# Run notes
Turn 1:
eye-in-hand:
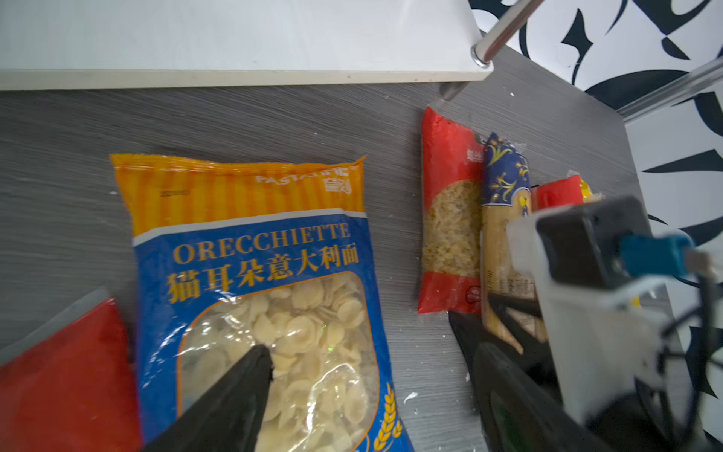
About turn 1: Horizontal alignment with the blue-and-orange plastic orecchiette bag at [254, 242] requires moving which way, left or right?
left
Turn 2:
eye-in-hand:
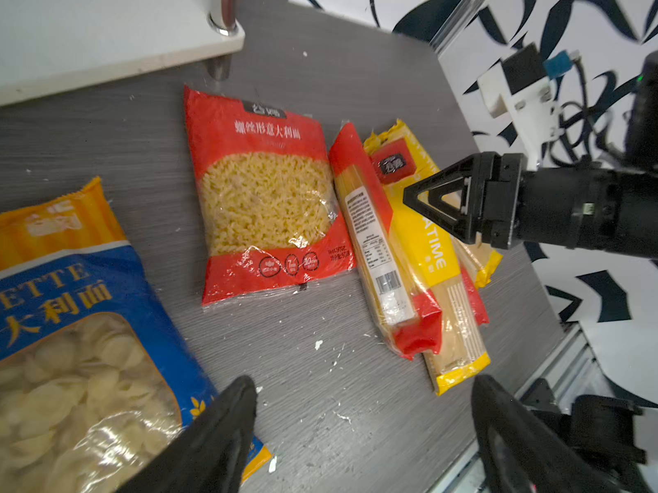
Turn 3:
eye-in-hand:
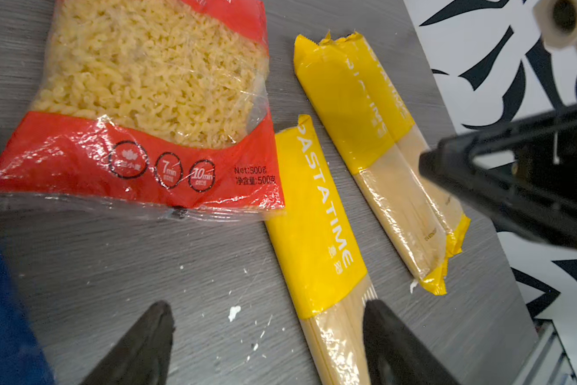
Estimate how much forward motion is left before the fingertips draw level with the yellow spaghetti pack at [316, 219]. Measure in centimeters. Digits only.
13.8
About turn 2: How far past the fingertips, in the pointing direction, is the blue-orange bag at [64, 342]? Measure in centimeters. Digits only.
6.7
